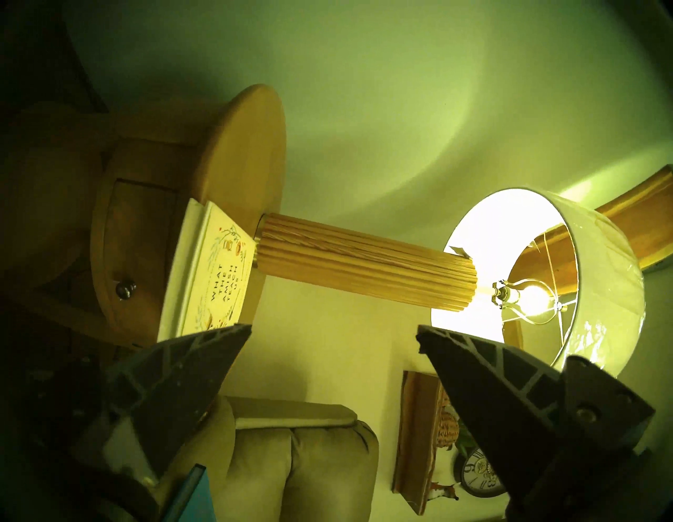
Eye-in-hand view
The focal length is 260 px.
Operator: Given 0.4 m, is the point at (387, 188) nearer the camera than that? Answer yes or no.
Robot: no
Operator: Now determine: the point at (403, 499) or the point at (545, 156), which is farther from the camera?
Robot: the point at (403, 499)
Operator: What depth does the camera see the point at (188, 169) at?
Robot: 0.236 m
Operator: Depth reading at the point at (199, 497)?
Robot: 0.243 m
Operator: How far into the scene is the point at (471, 469), counting from the camera?
Robot: 1.136 m
Operator: Camera distance of the point at (434, 108)?
Robot: 0.521 m
